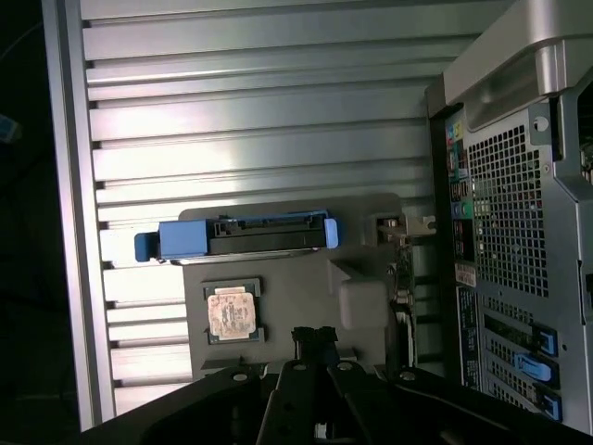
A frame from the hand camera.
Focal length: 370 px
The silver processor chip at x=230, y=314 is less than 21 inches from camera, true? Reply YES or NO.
YES
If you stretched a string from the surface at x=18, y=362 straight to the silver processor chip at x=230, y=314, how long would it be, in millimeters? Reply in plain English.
Measured in 3D, the distance from the surface at x=18, y=362 to the silver processor chip at x=230, y=314 is 1271 millimeters.
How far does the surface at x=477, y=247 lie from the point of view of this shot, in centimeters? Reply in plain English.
The surface at x=477, y=247 appears at a camera distance of 30 centimeters.
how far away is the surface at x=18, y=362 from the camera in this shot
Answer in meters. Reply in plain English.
From the lens, the surface at x=18, y=362 is about 1.20 meters away.
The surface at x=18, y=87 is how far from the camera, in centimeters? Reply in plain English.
Looking through the camera, the surface at x=18, y=87 is about 119 centimeters away.
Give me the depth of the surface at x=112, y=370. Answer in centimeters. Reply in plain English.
The camera sees the surface at x=112, y=370 at a depth of 36 centimeters.
